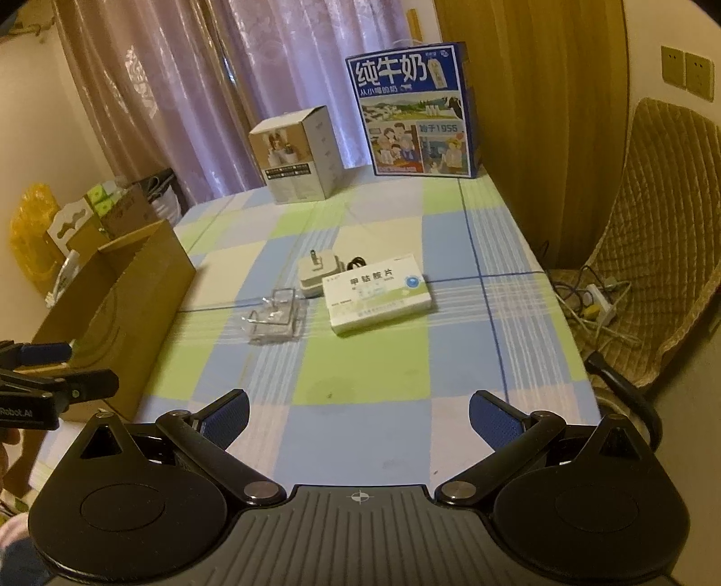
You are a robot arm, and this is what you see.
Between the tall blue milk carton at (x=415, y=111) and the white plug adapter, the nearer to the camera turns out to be the white plug adapter.
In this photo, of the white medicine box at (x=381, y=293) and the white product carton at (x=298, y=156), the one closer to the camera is the white medicine box.
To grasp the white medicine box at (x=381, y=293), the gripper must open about 0.077 m.
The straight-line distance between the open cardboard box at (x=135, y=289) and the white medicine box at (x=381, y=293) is 0.363 m.
